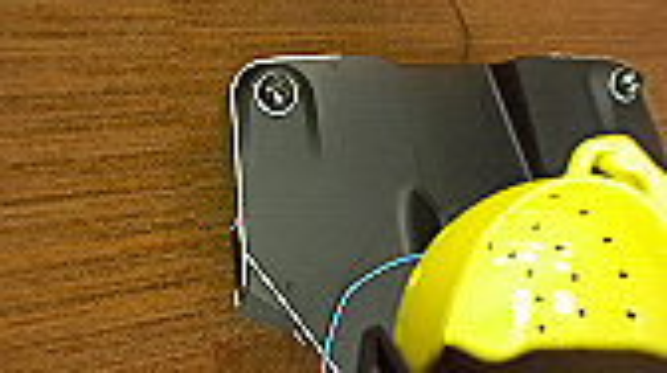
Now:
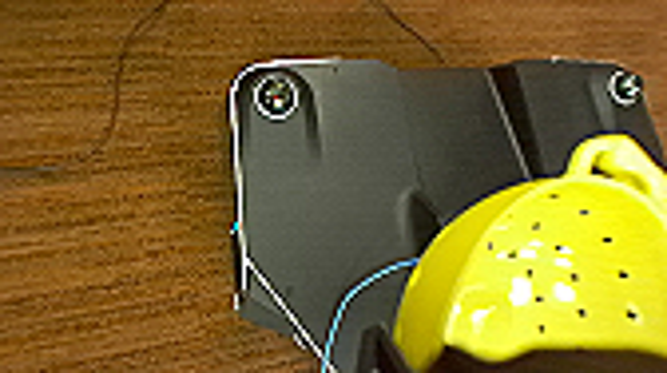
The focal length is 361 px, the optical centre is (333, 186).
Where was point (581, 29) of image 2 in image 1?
out of view
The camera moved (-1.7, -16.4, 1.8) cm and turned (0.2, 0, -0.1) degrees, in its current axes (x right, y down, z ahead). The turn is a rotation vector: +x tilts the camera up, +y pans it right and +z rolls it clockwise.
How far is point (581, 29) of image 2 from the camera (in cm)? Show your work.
Match in image 1: out of view, so can't triangulate
Depth ≈ 90.8 cm
